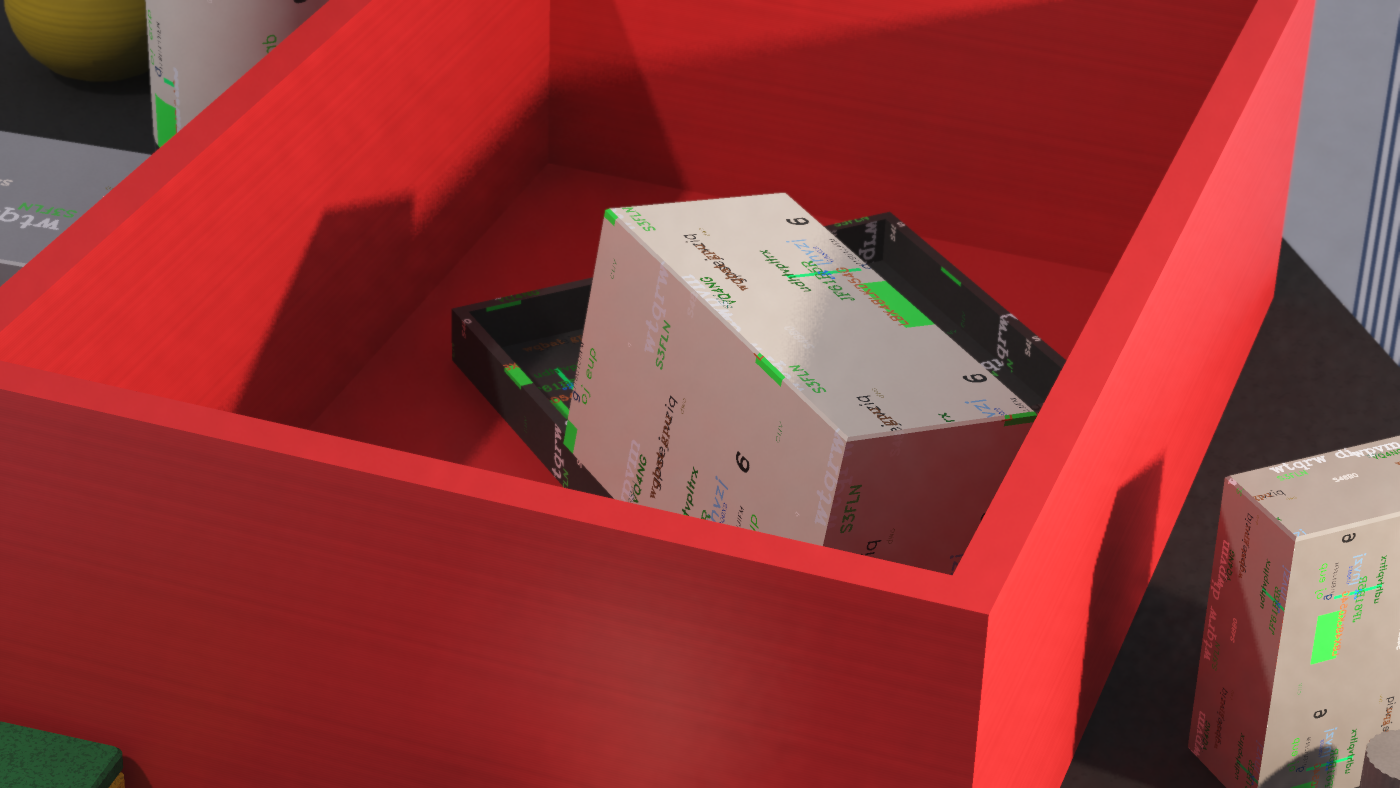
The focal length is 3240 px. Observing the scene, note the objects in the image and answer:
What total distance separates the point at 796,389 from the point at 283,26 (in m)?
0.265

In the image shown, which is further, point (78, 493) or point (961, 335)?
point (961, 335)

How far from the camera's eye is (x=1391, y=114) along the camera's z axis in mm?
1706

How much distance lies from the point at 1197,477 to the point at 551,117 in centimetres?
27.1

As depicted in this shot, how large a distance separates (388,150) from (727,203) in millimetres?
129

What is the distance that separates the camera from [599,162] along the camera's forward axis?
1.102m

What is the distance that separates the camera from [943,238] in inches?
42.12

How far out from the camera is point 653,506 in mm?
874

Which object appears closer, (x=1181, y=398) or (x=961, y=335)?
(x=1181, y=398)

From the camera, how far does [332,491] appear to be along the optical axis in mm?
726

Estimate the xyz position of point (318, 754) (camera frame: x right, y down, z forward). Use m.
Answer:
(-0.090, 0.085, 0.767)

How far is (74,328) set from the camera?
0.803 m

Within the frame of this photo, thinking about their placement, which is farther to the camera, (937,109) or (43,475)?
(937,109)

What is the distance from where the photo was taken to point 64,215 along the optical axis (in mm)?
941

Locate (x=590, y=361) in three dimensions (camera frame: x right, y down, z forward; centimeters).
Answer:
(-3.0, -0.9, 89.6)

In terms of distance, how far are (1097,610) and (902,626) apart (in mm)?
148

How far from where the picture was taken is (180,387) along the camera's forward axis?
0.868 meters
